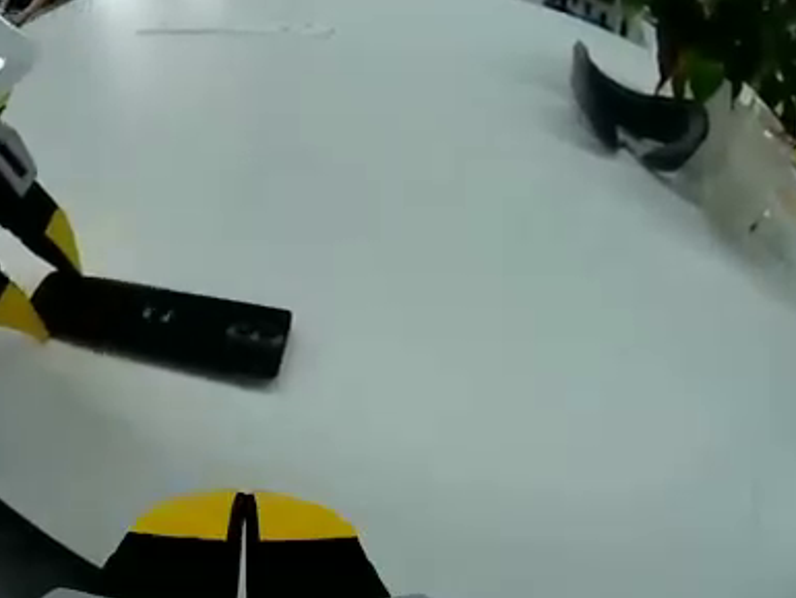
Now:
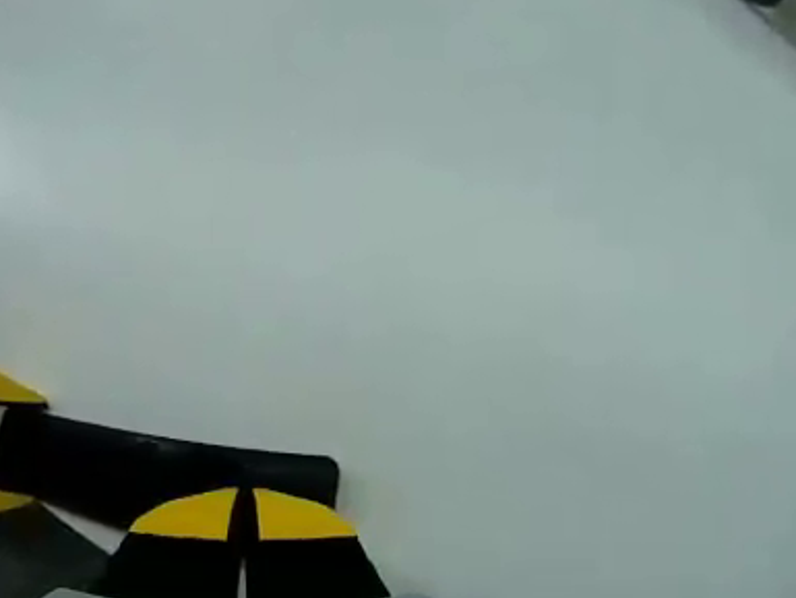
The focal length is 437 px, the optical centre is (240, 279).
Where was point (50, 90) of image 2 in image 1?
[57, 165]
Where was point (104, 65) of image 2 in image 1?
[110, 159]
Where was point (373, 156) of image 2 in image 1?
[314, 272]
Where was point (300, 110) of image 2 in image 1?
[266, 232]
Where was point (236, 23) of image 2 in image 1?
[226, 155]
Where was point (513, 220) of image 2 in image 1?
[410, 324]
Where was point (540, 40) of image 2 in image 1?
[453, 203]
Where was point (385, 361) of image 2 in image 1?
[309, 407]
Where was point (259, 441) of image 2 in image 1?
[209, 457]
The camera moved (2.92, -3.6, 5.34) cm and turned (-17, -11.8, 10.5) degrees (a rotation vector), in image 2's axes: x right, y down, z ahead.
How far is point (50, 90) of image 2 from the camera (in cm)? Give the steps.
Same point in image 1: (57, 165)
Lens distortion: too large to triangulate
Depth by eye ≈ 28.9 cm
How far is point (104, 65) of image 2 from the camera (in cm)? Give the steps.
Same point in image 1: (110, 159)
Lens distortion: too large to triangulate
Depth by eye ≈ 27.1 cm
